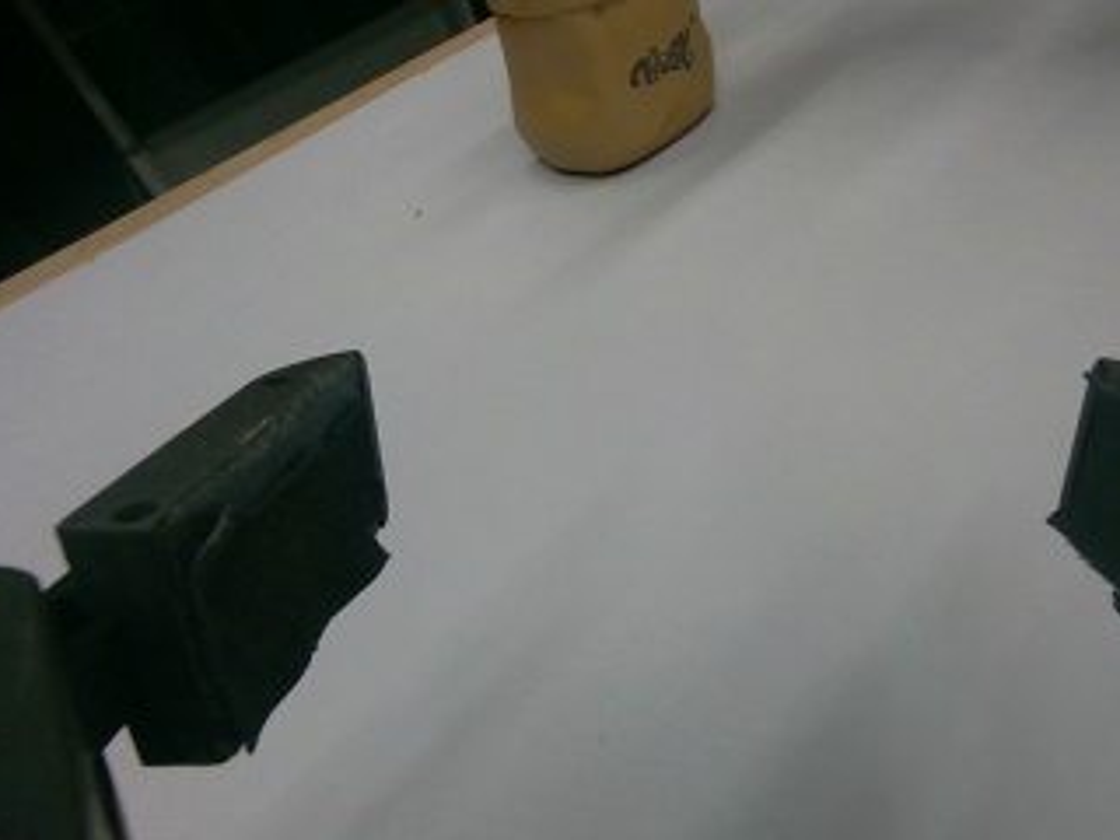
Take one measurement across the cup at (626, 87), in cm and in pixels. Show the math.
True span ≈ 7.9 cm
Endpoints: (509, 87), (712, 87)
Apparent span = 712 - 509 = 203 px
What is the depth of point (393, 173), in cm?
35.0
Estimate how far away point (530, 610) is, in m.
0.17
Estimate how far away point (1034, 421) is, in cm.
17.1
